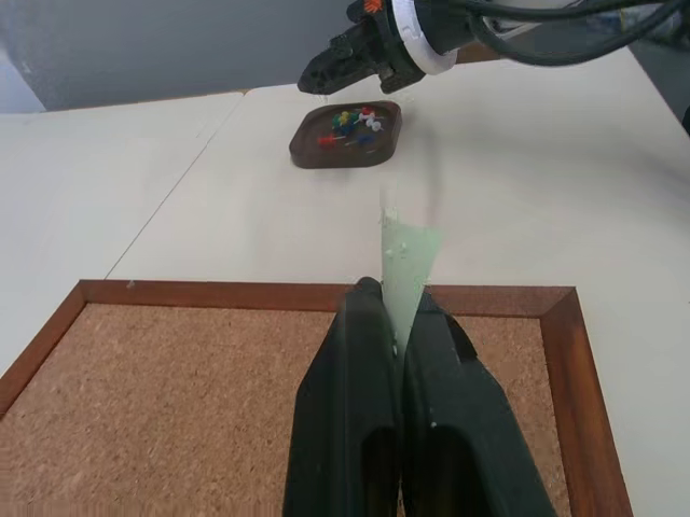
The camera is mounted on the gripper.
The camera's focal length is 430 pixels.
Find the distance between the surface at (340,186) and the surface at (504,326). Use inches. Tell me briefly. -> Just about 6.8 inches.
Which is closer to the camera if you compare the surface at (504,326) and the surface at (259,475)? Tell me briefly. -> The surface at (259,475), I think.
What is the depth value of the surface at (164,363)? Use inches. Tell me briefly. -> 8.5 inches.
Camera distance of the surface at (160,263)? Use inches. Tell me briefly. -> Looks like 11.5 inches.
